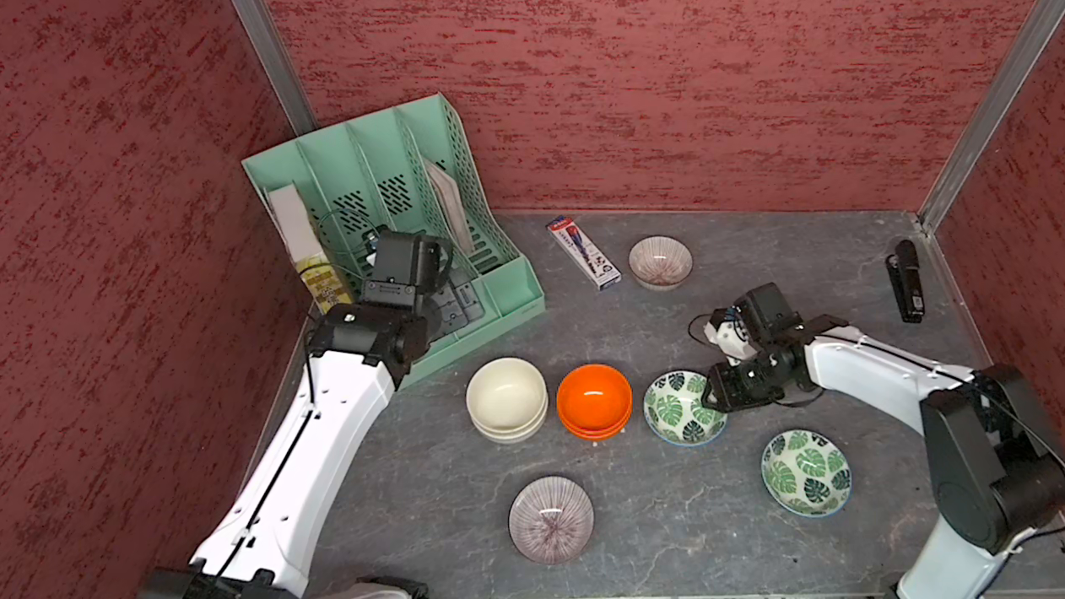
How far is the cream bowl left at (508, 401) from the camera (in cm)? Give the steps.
Opposite edges: (508, 355), (508, 447)
True size ≈ 13.1 cm
Size in the image = 447 − 355 = 92 px
Focal length ≈ 610 px
Distance = focal length × true size / size in the image = 610 × 13.1 / 92 = 86.9 cm
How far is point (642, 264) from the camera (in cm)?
112.3
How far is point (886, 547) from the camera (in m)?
0.839
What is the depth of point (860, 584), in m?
0.809
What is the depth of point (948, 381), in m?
0.532
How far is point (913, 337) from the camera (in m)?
1.054
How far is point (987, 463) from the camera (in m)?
0.484
